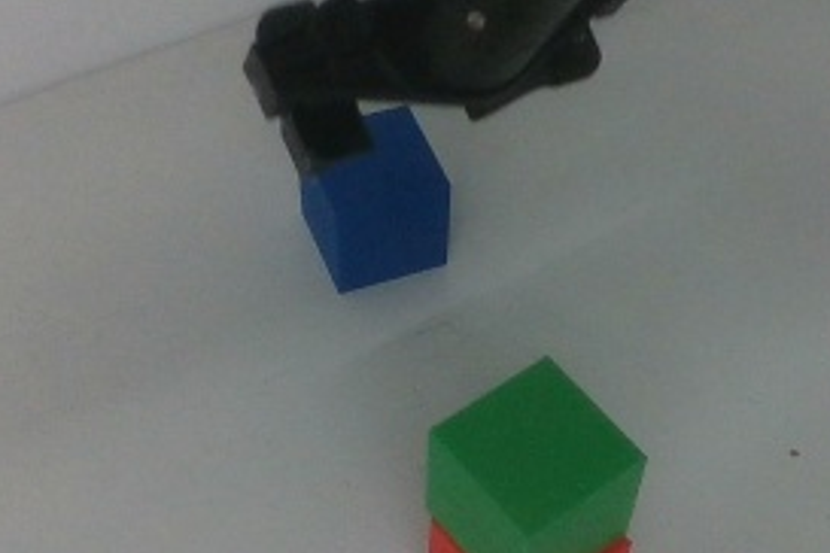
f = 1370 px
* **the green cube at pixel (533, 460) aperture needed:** 7 cm
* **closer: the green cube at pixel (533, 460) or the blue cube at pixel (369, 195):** The green cube
